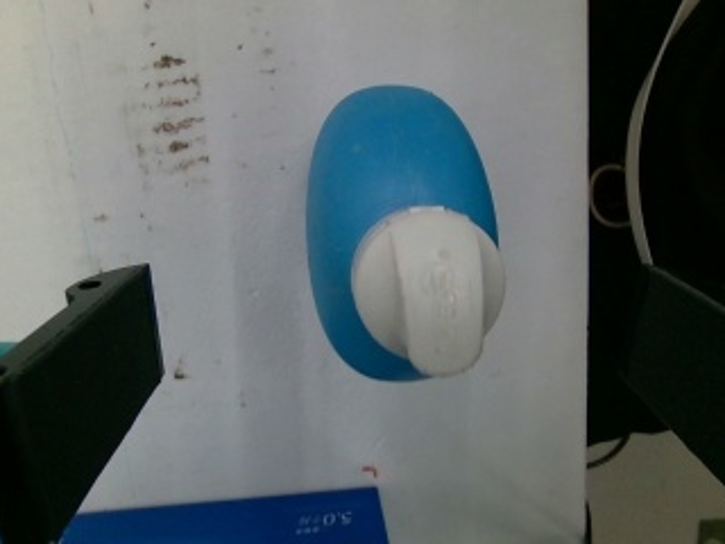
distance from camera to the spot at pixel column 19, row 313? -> ~11.0 in
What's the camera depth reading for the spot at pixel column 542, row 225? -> ~12.0 in
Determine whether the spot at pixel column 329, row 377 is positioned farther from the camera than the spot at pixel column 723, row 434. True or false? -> true
